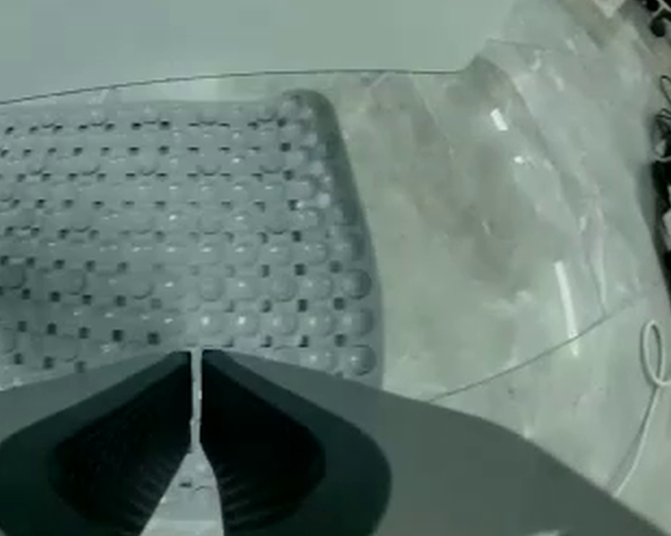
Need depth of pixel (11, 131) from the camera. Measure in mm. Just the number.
193
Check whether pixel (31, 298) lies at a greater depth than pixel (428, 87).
no
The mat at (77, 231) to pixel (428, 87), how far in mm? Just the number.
415
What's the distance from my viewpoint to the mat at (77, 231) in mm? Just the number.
211
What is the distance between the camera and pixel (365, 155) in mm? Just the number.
323
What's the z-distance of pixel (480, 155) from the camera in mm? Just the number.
378
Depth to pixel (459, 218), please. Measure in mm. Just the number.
349
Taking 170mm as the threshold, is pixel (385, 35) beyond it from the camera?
yes
